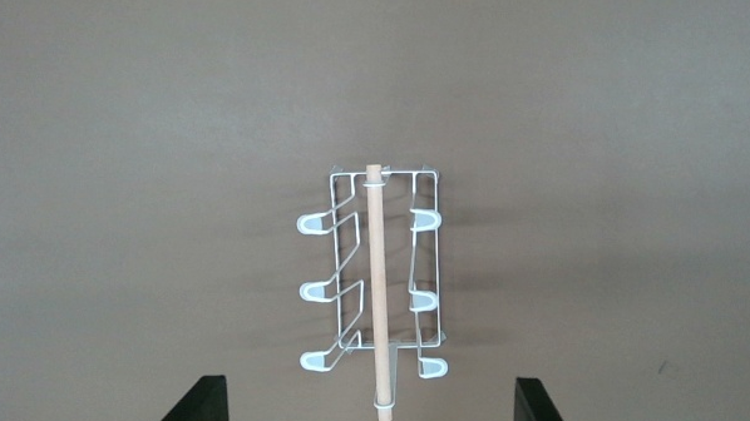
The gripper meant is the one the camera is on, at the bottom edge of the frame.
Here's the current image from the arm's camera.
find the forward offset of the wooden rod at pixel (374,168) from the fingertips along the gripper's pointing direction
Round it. 0.28 m
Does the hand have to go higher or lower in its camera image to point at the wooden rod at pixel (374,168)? up
